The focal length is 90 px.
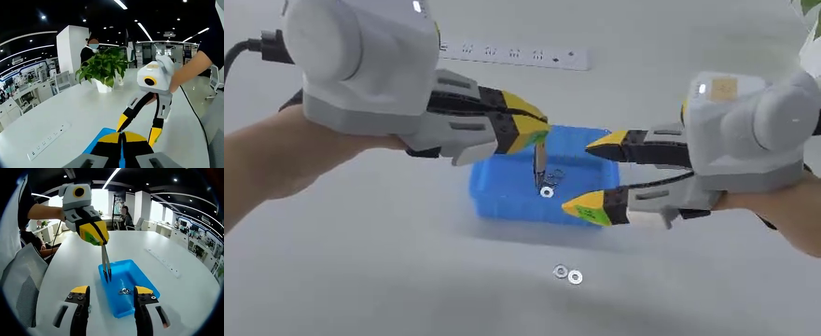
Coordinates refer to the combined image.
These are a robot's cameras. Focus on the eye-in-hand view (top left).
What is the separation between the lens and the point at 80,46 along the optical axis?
10.209 feet

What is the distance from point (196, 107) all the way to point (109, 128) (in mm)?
2179

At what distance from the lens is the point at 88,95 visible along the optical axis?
0.717 meters

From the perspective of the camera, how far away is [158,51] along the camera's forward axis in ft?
16.656

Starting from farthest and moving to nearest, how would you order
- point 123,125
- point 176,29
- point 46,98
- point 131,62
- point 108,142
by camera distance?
point 176,29, point 46,98, point 131,62, point 123,125, point 108,142

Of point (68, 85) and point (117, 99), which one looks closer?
point (117, 99)

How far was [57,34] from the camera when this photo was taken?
119.55 inches

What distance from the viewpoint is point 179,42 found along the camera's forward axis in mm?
4167

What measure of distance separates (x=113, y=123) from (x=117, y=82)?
621 mm

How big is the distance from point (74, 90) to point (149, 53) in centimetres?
558.6

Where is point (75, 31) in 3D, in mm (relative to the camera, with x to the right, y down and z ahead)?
(-1409, -1988, 2802)

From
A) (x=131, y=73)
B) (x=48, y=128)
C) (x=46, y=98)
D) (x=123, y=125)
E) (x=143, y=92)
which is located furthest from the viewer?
(x=46, y=98)

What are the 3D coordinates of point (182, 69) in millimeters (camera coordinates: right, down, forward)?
(208, -50, 207)

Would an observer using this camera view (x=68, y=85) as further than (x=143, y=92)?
Yes

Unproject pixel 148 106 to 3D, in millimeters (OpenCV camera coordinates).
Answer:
(190, 117, 429)

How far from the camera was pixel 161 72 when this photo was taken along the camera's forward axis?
15.6cm

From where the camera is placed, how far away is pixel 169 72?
0.528 feet

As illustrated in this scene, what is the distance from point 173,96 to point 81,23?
3.863 meters

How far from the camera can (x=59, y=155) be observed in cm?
19.8

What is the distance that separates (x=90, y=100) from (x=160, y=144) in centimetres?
50.8

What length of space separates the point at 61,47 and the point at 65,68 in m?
0.878

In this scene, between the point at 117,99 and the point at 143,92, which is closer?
the point at 143,92

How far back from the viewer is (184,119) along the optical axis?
272 millimetres
